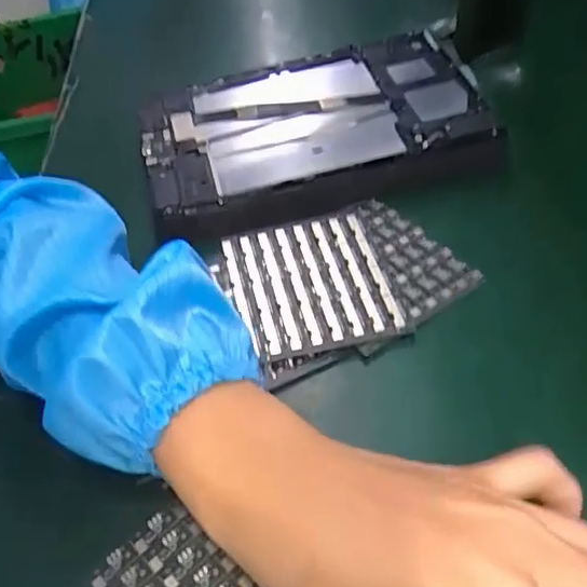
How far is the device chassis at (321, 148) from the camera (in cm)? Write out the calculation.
Edge pixels: (148, 180), (484, 98)
Physical span ~ 25.5 cm
Span in the image = sqrt((484 - 148)**2 + (180 - 98)**2) = 346 px
Focal length ~ 610 px
Distance from the camera = focal length * physical span / span in the image = 610 * 25.5 / 346 = 45.0 cm
